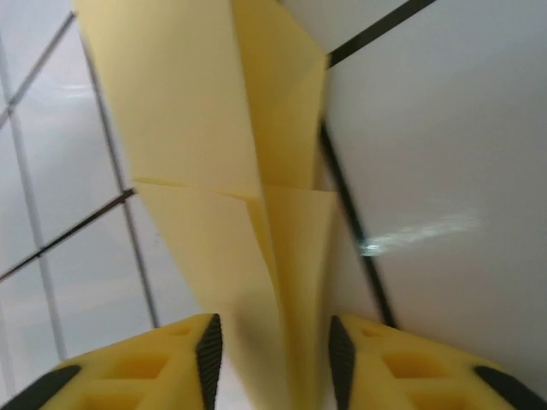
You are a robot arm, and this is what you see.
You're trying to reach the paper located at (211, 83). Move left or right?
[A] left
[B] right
A
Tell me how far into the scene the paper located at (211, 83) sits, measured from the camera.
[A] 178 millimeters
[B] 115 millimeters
B
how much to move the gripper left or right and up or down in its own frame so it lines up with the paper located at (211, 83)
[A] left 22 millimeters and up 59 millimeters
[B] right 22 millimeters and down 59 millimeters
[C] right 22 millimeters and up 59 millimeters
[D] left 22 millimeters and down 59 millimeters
A
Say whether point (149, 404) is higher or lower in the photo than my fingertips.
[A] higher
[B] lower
B
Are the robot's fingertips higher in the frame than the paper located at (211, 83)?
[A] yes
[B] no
B
